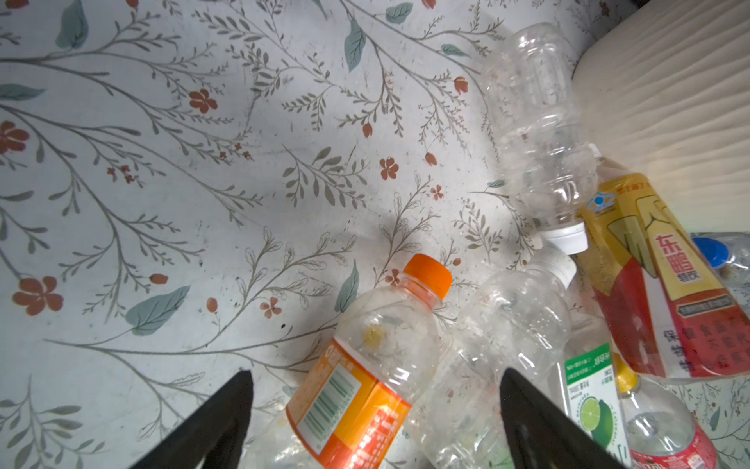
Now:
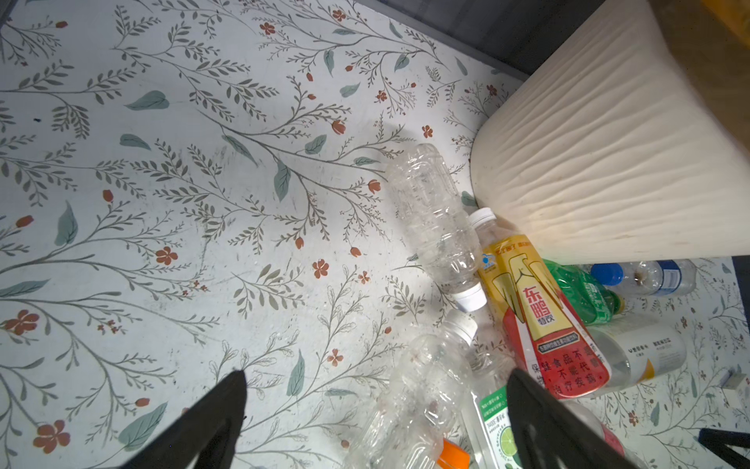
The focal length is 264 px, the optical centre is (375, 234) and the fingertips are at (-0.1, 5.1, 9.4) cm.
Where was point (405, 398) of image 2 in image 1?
[466, 345]
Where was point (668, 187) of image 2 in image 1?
out of view
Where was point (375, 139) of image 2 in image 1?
[468, 27]
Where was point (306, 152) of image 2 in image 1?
[387, 19]
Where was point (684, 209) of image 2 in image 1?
out of view
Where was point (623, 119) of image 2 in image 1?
out of view
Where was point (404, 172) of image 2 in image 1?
[509, 64]
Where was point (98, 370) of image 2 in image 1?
[105, 225]
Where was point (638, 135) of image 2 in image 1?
out of view
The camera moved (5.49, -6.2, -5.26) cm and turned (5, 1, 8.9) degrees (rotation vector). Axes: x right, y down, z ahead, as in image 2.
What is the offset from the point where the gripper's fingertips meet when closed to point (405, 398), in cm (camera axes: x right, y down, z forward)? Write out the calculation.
Match in image 1: (466, 345)
Lens distortion: small
Corrected for the turn = (466, 345) rotated by (-5, -1, -8.9) degrees = (483, 356)
Shift in x = 483 − 405 = 78 px
Pixels from centre = 483 − 375 = 108 px
Depth = (focal length × move right − pixels from centre × move ahead) ÷ shift = (264 × 5.49 − 108 × (-5.26)) ÷ 78 = (1449.36 − (-568.08)) ÷ 78 = 2017.44 ÷ 78 = 25.9 cm
Right of the camera ≈ 3.0 cm
Down from the camera ≈ 15.0 cm
From the fingertips = (right, down, depth) − fingertips = (3.0, 15.0, 25.9) − (-0.1, 5.1, 9.4) = (3.1, 9.9, 16.5) cm
Between the fingers? no
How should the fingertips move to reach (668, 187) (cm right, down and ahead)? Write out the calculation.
Match in image 1: out of view, so can't triangulate
Depth ≈ 18.1 cm
Right of the camera ≈ 20.2 cm
Down from the camera ≈ -3.0 cm
From the fingertips = (right, down, depth) − fingertips = (20.2, -3.0, 18.1) − (-0.1, 5.1, 9.4) = (20.3, -8.1, 8.7) cm
Between the fingers? no
